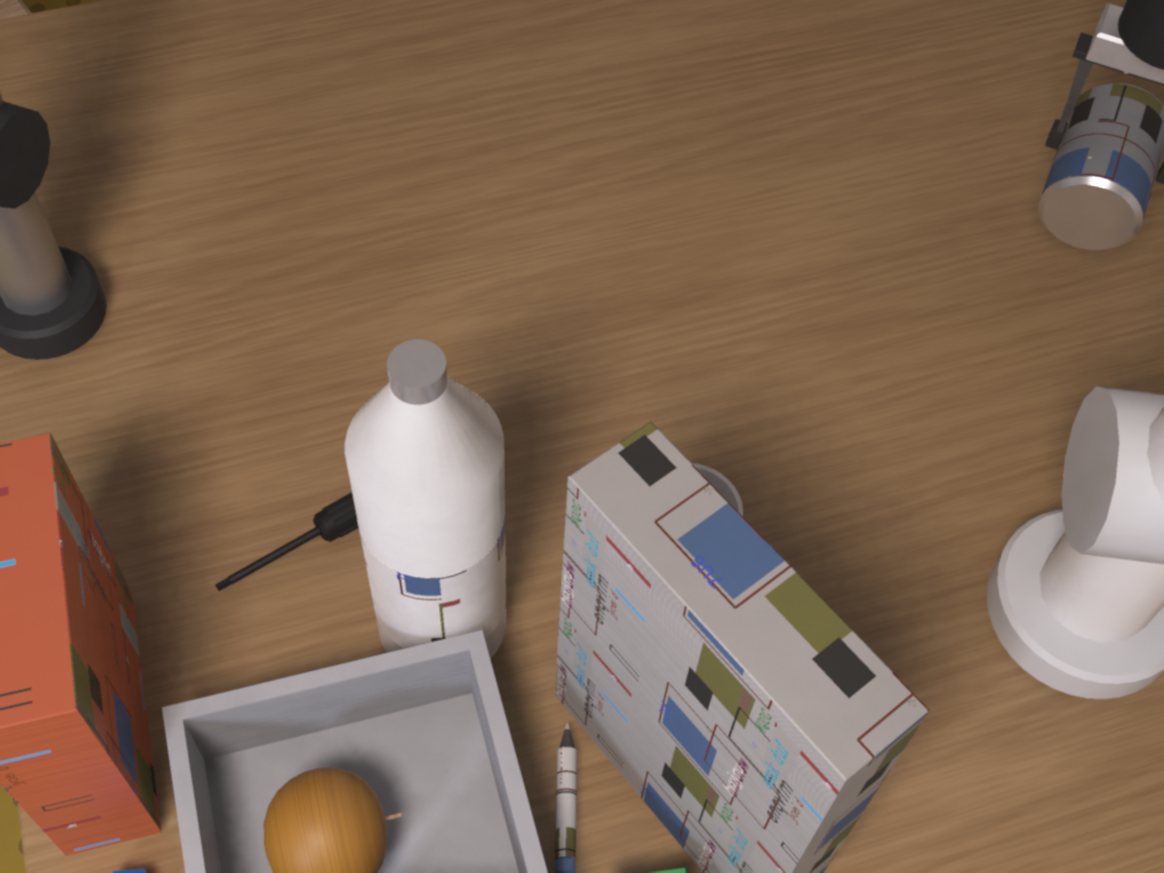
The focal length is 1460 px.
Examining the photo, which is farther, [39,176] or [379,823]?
[39,176]

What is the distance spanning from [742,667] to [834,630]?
4.9cm

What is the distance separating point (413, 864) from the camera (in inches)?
36.00

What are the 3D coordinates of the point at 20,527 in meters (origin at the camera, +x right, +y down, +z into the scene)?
(-0.307, 0.050, 0.798)

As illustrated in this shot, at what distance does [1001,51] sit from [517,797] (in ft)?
2.752

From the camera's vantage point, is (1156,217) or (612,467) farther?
(1156,217)

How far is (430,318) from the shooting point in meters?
1.142

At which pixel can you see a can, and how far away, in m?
(1104, 168), 1.047 m

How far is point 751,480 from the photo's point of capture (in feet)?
3.528

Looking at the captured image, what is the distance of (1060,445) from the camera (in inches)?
43.39

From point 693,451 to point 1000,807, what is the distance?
328 millimetres

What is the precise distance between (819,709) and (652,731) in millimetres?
195

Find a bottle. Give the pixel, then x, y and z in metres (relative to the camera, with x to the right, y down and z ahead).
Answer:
[430,503], at (-0.081, 0.036, 0.783)

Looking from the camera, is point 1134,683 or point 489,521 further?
point 1134,683

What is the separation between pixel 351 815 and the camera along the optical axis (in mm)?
855

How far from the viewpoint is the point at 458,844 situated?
92.2 cm

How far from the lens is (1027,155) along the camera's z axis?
4.128 feet

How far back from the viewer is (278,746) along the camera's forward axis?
951mm

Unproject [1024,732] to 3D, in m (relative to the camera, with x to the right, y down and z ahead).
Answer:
(0.297, 0.199, 0.980)
